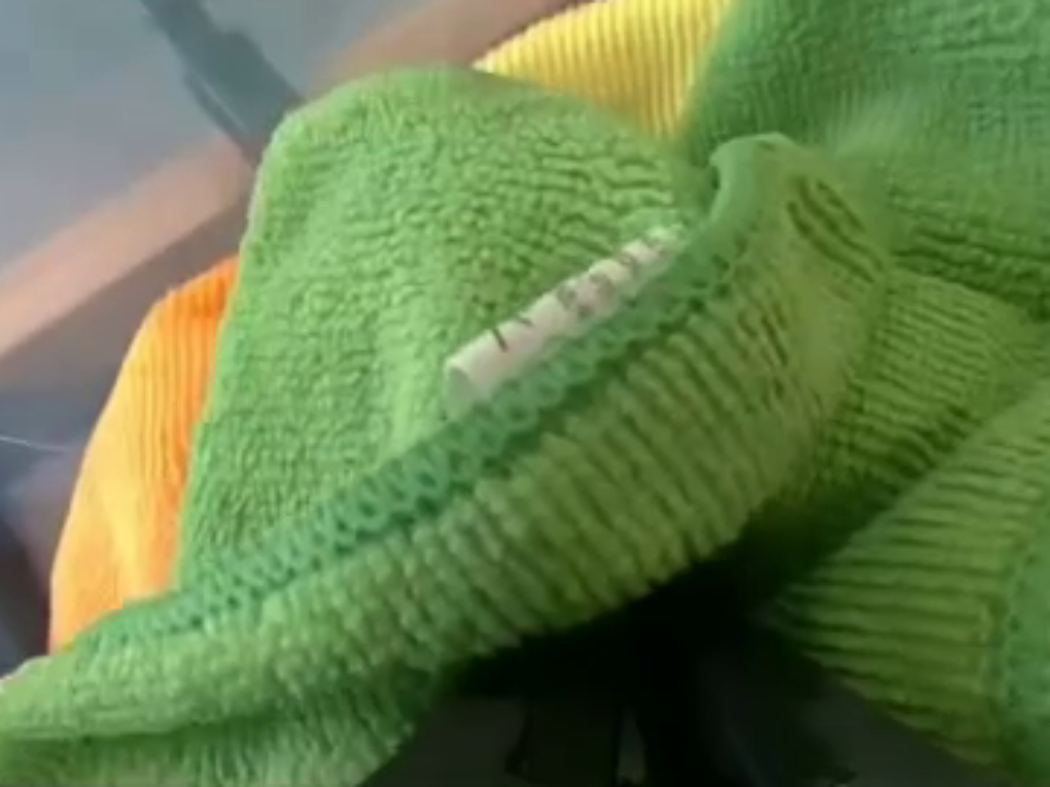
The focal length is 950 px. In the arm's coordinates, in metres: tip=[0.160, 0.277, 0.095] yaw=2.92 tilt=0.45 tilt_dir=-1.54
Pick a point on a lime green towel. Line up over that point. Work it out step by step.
Lime green towel: at (718, 409)
Where the gripper would land: (651, 565)
Offset right in the image: about 0.007 m
Offset up in the image: about 0.018 m
Image right, in the arm's axes = (cos(yaw), sin(yaw)) = (cos(2.92), sin(2.92)) = (-0.976, 0.220)
Image up, in the arm's axes = (-sin(yaw), cos(yaw)) = (-0.220, -0.976)
Move = offset right * image right + offset up * image up = 0.007 * (-0.976, 0.220) + 0.018 * (-0.220, -0.976) = (-0.011, -0.016) m
Goal = tip + move = (0.160, 0.277) + (-0.011, -0.016) = (0.149, 0.261) m
Length of the move = sqrt((-0.011)^2 + (-0.016)^2) = 0.019 m
Lined up already (within 0.02 m)? 0.019 < 0.02, so yes
